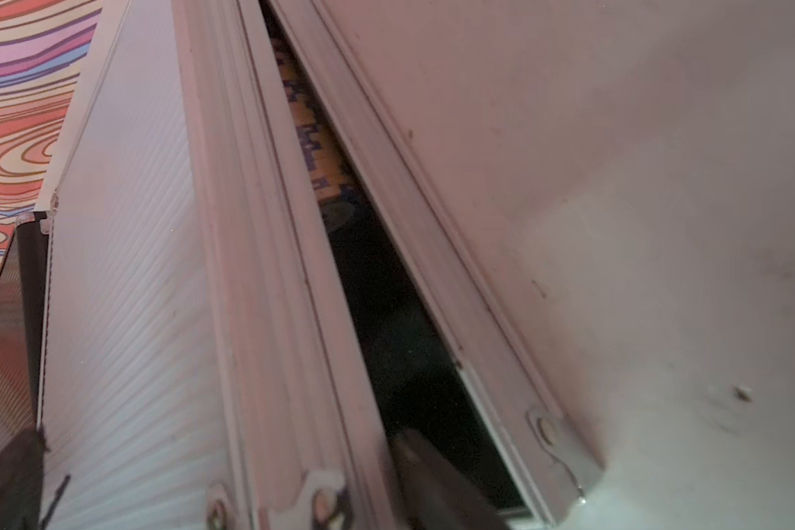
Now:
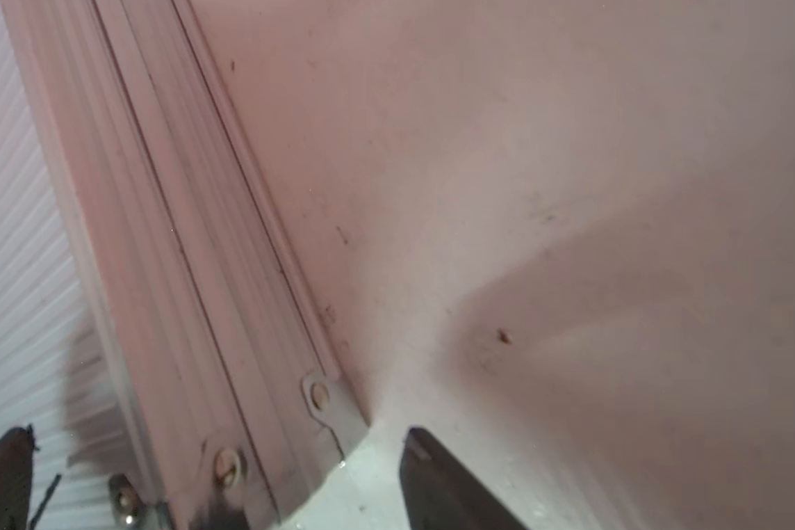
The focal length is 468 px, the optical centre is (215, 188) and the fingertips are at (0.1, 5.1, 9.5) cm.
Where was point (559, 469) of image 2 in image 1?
out of view
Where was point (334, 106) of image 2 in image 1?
[522, 167]
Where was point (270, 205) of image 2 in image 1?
[469, 254]
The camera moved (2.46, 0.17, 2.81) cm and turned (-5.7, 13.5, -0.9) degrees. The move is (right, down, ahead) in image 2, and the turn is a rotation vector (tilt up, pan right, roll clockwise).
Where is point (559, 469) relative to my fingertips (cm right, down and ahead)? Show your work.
In image 1: out of view, so can't triangulate
Estimated depth ≈ 9.6 cm
Right of the camera ≈ 7.1 cm
Down from the camera ≈ 5.4 cm
Offset = (right, down, depth) - fingertips = (7.1, 5.4, 9.6) - (0.1, 5.1, 9.5) = (7.0, 0.3, 0.1) cm
Between the fingers? no
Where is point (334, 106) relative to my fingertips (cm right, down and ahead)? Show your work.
In image 1: (522, 167)
Lens distortion: small
Without the rotation = (522, 167) rotated by (5.7, -13.5, 0.9) degrees = (385, 128)
Parallax in x = 385 - 334 = 51 px
Pixels from centre = 385 - 215 = 170 px
Depth = (focal length * move right - pixels from centre * move ahead) / parallax = (468 * 2.46 - 170 * 2.81) / 51 = (1151.28 - 477.7) / 51 = 673.58 / 51 = 13.2 cm
Right of the camera = (x - centre x) * depth / focal length = (334 - 215) * 13.2 / 468 = 3.4 cm
Down from the camera = (y - centre y) * depth / focal length = (106 - 188) * 13.2 / 468 = -2.3 cm
Offset = (right, down, depth) - fingertips = (3.4, -2.3, 13.2) - (0.1, 5.1, 9.5) = (3.3, -7.4, 3.7) cm
Between the fingers? no
